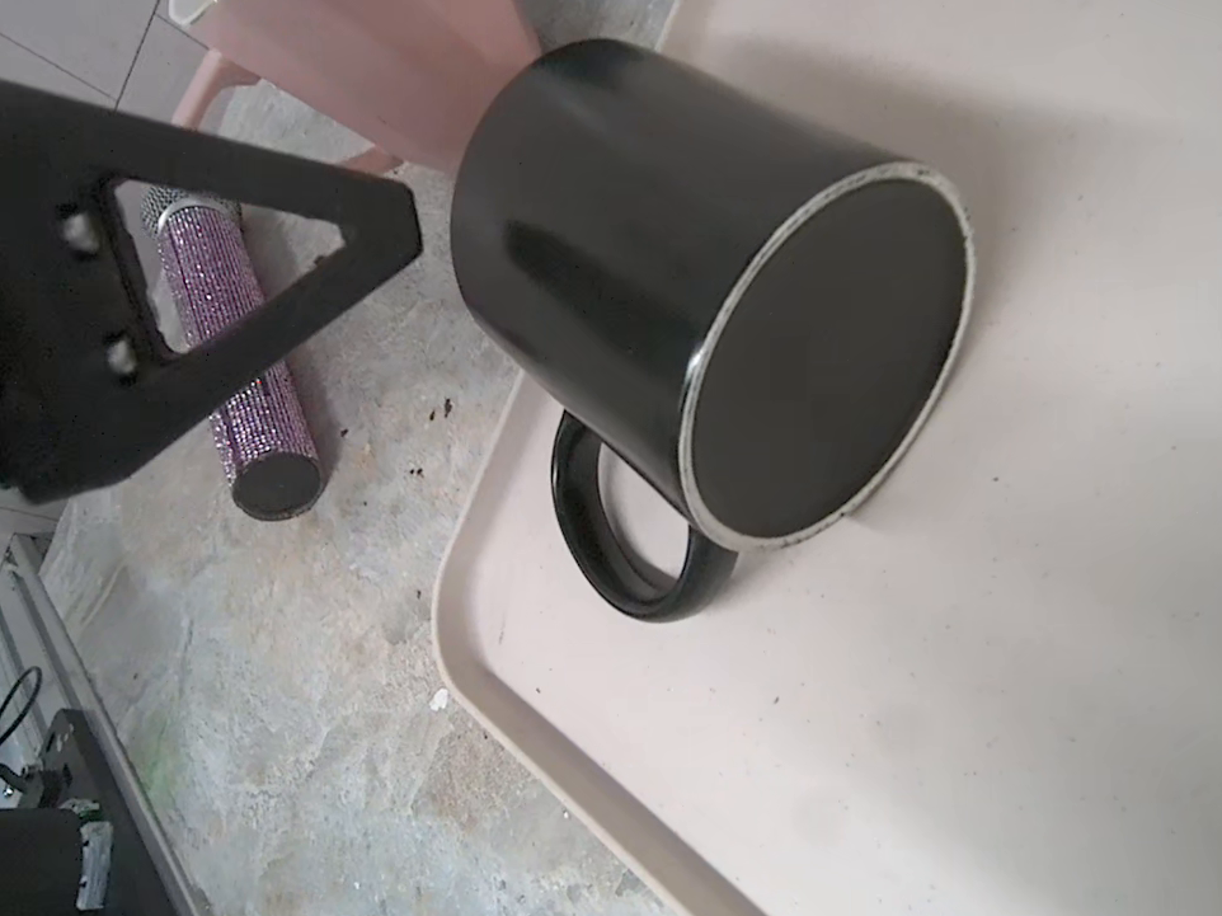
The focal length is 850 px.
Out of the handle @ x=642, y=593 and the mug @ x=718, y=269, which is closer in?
the mug
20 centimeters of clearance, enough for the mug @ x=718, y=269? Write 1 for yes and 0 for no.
1
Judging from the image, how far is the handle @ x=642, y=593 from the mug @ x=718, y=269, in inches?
about 4 inches
